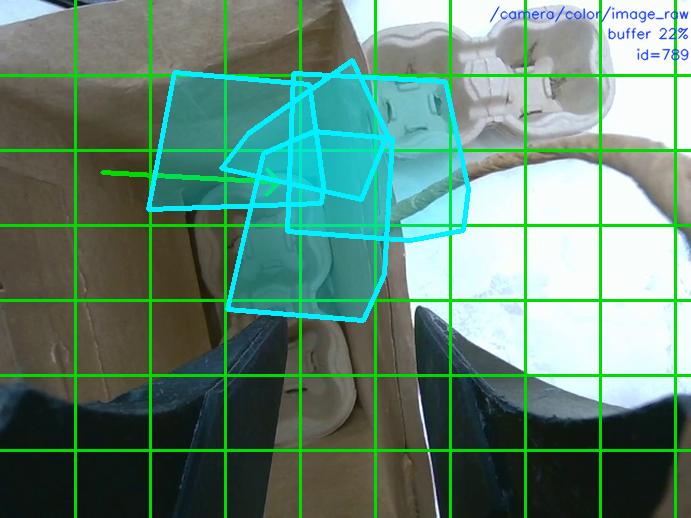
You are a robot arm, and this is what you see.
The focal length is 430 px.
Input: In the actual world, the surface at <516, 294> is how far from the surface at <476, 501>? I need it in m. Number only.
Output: 0.352
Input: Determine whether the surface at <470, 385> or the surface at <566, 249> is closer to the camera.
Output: surface at <470, 385>
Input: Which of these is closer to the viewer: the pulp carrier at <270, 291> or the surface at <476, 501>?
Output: surface at <476, 501>
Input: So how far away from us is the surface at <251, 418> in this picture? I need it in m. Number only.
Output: 0.097
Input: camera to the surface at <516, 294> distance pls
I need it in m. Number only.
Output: 0.402
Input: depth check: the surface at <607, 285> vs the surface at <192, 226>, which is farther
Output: surface at <607, 285>
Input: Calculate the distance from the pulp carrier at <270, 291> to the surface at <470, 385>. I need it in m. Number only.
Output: 0.290
